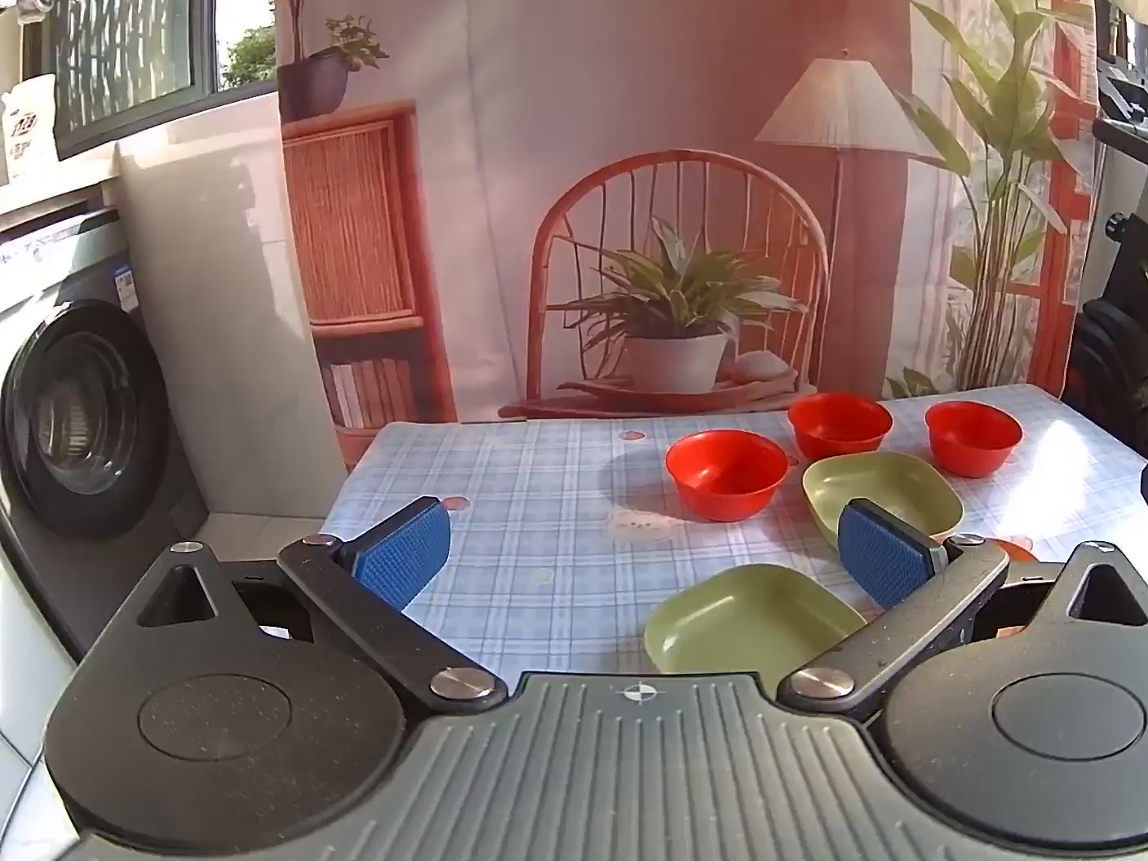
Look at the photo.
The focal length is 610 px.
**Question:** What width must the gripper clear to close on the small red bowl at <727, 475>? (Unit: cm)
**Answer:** 11 cm.

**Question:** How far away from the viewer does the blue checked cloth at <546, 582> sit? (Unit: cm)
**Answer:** 51 cm.

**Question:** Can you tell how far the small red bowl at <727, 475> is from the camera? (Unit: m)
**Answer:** 0.64 m.

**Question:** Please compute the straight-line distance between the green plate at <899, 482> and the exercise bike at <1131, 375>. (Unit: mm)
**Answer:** 686 mm.

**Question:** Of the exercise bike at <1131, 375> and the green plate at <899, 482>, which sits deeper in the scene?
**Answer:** The exercise bike.

